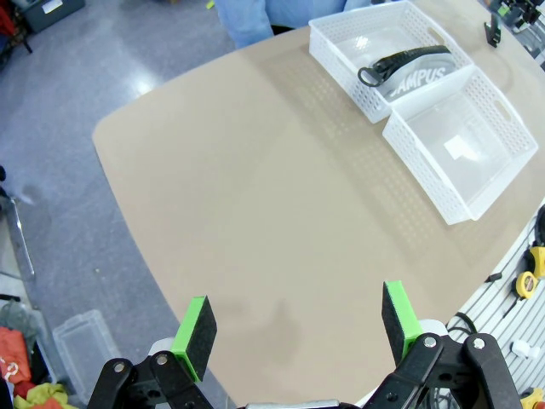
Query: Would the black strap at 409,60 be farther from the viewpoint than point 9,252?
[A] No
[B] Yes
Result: [A] No
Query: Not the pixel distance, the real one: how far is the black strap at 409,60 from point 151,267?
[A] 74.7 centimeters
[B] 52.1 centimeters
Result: [B] 52.1 centimeters
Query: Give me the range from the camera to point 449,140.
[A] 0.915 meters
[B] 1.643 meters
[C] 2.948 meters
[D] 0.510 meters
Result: [D] 0.510 meters
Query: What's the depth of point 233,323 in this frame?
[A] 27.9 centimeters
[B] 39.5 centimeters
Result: [B] 39.5 centimeters
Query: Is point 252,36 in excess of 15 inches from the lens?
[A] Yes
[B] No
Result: [A] Yes
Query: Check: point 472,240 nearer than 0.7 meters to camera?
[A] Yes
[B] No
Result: [A] Yes
